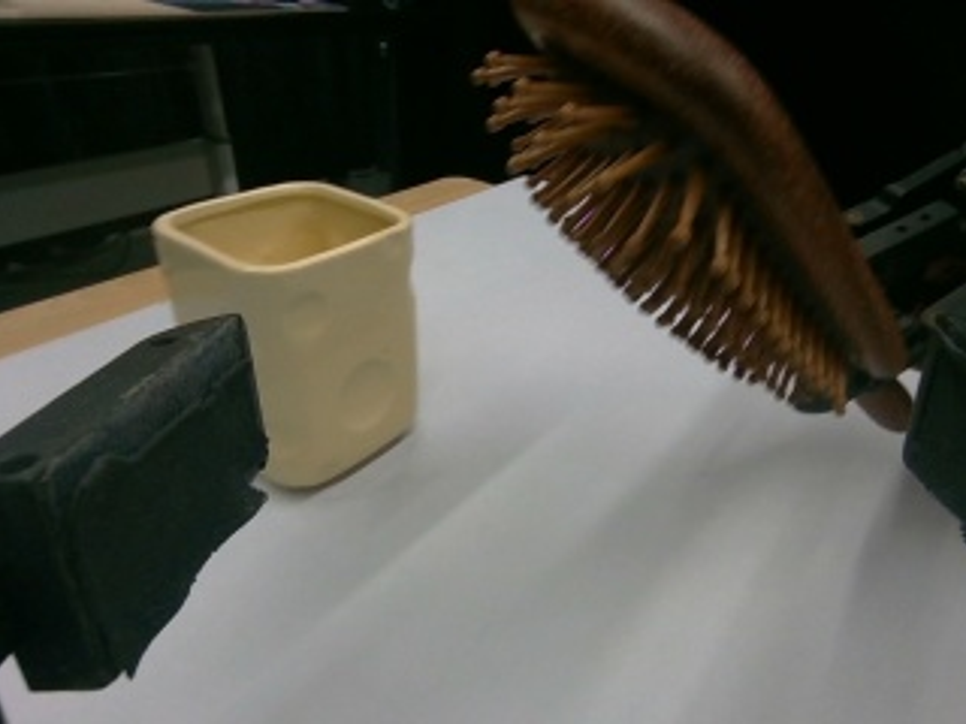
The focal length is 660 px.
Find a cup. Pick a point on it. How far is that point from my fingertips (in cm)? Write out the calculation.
Where the fingertips would meet: at (566, 333), depth: about 10.8 cm
Cup: at (330, 375), depth: about 26.2 cm
Forward = object depth - fingertip depth = 26.2 - 10.8 = 15.4 cm
Right of the fingertips: about -8.8 cm
Down from the fingertips: about 1.0 cm
Distance = sqrt(forward^2 + right^2 + down^2) = sqrt(15.4^2 + (-8.8)^2 + 1.0^2) = 17.8 cm
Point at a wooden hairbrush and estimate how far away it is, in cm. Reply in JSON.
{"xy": [659, 155], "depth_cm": 15.0}
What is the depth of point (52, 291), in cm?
170.9
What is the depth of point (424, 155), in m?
1.49
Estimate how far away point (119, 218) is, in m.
1.59
